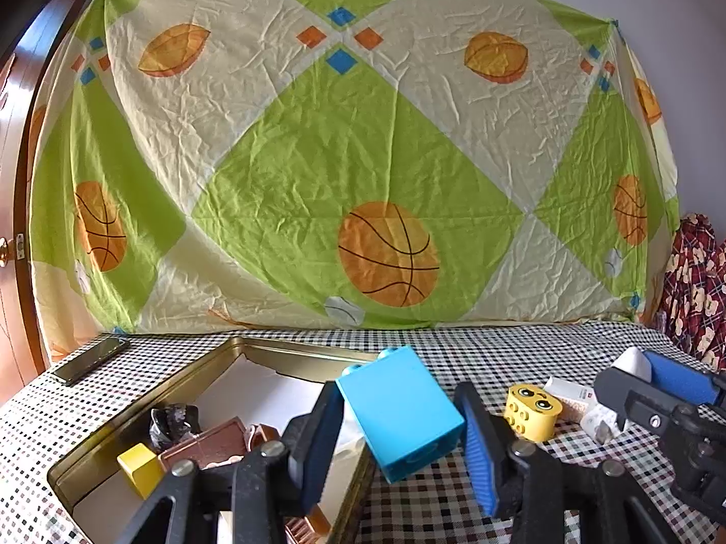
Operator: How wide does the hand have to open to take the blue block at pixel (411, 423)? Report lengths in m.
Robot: roughly 0.030 meters
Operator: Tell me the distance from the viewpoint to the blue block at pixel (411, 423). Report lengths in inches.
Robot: roughly 3.8 inches
